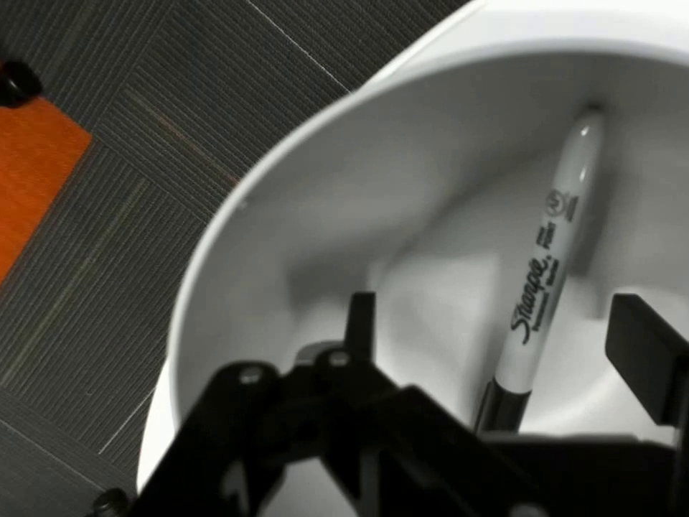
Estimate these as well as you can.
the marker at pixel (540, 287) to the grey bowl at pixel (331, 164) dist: 70mm.
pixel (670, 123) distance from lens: 113mm.
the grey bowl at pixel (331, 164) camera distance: 119mm.
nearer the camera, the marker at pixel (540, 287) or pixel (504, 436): Pixel (504, 436).
